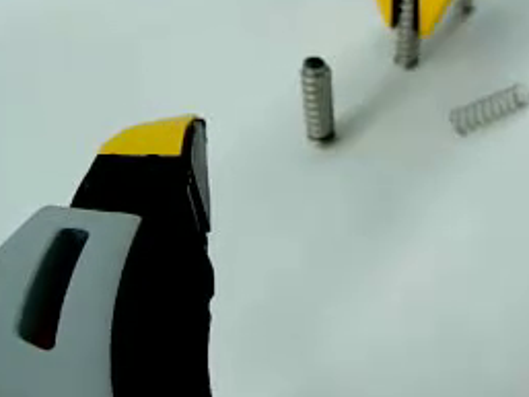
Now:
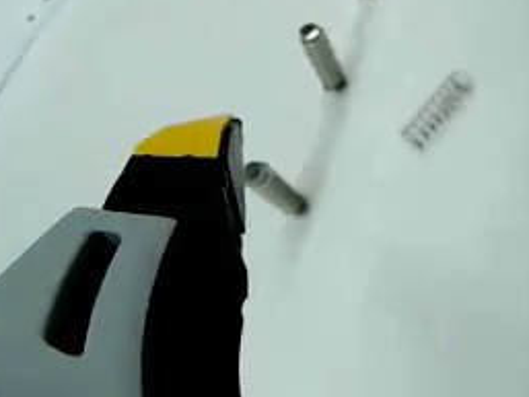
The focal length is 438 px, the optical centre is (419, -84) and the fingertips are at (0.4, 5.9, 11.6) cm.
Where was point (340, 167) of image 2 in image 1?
[385, 130]
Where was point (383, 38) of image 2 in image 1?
[465, 43]
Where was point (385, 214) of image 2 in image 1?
[419, 188]
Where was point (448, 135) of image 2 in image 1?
[496, 134]
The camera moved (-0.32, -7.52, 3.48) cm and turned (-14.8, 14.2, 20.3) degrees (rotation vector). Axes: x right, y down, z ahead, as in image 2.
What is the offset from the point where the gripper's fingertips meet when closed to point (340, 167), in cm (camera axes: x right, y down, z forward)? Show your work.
In image 1: (385, 130)
Lens distortion: too large to triangulate
Depth ~ 21.9 cm
Right of the camera ~ -4.5 cm
Down from the camera ~ 14.5 cm
Offset = (right, down, depth) - fingertips = (-4.5, 14.5, 21.9) - (0.4, 5.9, 11.6) = (-4.9, 8.6, 10.3) cm
Between the fingers? no
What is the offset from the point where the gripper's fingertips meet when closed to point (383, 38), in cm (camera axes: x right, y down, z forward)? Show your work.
In image 1: (465, 43)
Lens distortion: small
With the camera's turn undone = (465, 43) rotated by (14.8, -14.2, -20.3) degrees = (378, -76)
Shift in y = -76 - 38 = -114 px
Pixels from centre = -76 - (-84) = 8 px
Depth = (focal length * move down - pixels from centre * move ahead) / shift = (438 * (-7.52) - 8 * 3.48) / (-114) = (-3293.76 - 27.84) / (-114) = -3321.6 / (-114) = 29.1 cm
Right of the camera ~ -2.4 cm
Down from the camera ~ 8.4 cm
Offset = (right, down, depth) - fingertips = (-2.4, 8.4, 29.1) - (0.4, 5.9, 11.6) = (-2.8, 2.5, 17.5) cm
Between the fingers? no
